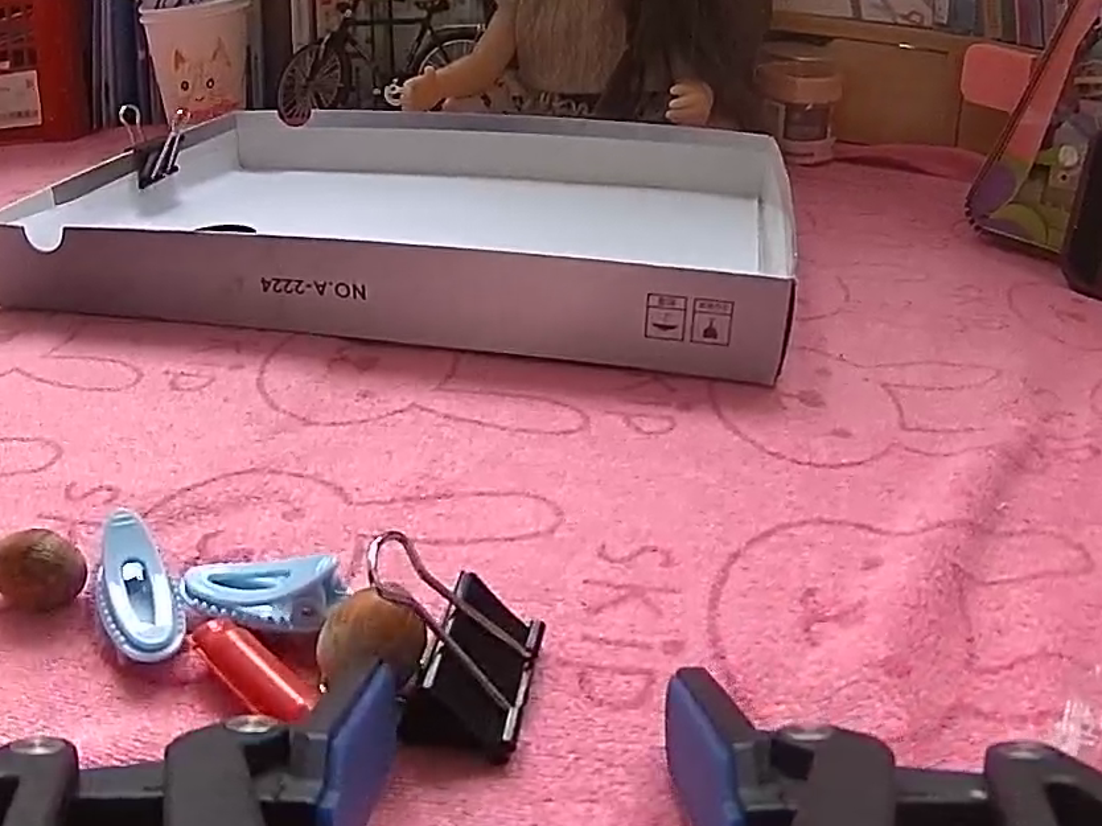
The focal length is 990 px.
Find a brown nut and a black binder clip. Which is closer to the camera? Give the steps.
Brown nut: pixel (38, 566), depth ≈ 18.9 cm
Black binder clip: pixel (464, 698), depth ≈ 16.7 cm
Comparison: 16.7 < 18.9
Answer: black binder clip
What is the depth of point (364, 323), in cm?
31.6
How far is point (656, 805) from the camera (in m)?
0.160
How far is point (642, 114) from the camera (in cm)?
55.0
